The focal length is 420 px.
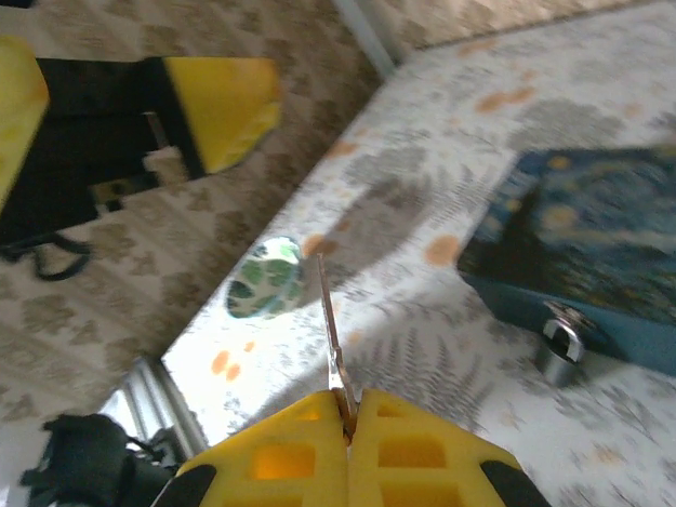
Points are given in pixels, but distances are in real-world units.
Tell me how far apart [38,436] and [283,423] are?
402mm

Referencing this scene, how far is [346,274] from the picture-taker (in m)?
0.52

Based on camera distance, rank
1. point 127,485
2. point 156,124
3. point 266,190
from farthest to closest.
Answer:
point 266,190 → point 127,485 → point 156,124

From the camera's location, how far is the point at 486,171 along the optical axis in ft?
1.57

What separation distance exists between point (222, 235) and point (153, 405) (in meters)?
0.30

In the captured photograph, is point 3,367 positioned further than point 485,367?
Yes

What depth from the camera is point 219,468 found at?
64 mm

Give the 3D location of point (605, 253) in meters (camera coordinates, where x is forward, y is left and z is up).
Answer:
(0.255, -0.164, 0.000)

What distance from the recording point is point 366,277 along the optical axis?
49.3cm

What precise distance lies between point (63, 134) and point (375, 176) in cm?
47.4

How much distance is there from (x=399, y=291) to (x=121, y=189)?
1.022 ft

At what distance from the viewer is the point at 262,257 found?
22.73 inches

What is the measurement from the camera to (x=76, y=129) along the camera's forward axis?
0.17 m

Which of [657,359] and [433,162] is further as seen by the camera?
[433,162]

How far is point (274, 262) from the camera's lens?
0.58 m

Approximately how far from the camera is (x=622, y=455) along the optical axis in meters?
0.25

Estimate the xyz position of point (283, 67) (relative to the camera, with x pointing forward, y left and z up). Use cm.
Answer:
(75.8, 9.7, 33.4)

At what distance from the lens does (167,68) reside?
18.8 centimetres

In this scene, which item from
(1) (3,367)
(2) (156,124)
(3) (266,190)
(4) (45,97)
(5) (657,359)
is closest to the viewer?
(4) (45,97)

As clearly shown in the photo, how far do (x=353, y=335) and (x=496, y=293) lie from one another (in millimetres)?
185

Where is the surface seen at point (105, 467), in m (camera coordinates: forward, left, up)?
(0.386, 0.214, -0.197)

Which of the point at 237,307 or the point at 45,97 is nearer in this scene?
the point at 45,97

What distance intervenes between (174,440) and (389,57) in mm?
765
